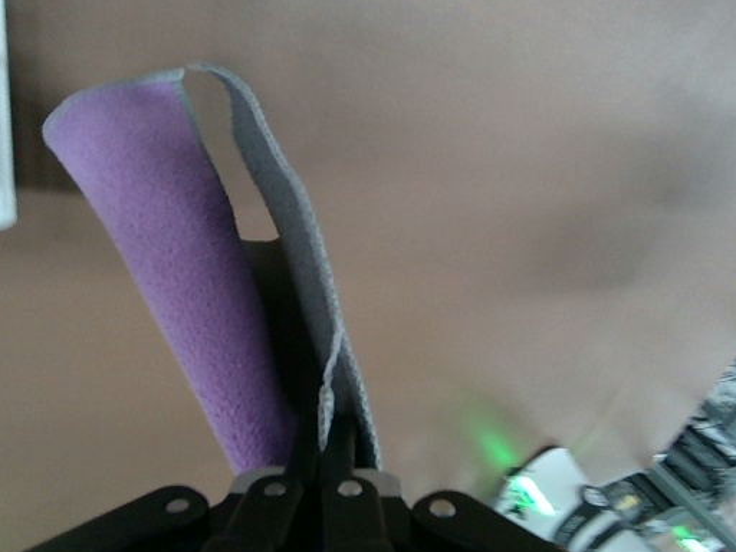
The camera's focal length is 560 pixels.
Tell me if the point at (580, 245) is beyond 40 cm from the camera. Yes
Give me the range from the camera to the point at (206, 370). Roughly 17.1 cm from the viewpoint.
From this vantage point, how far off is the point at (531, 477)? The depth is 108.1 cm.
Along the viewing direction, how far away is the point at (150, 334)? The depth is 47.5 cm.
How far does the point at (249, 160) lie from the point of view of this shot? It's 18.8 cm away.
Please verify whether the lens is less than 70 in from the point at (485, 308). Yes
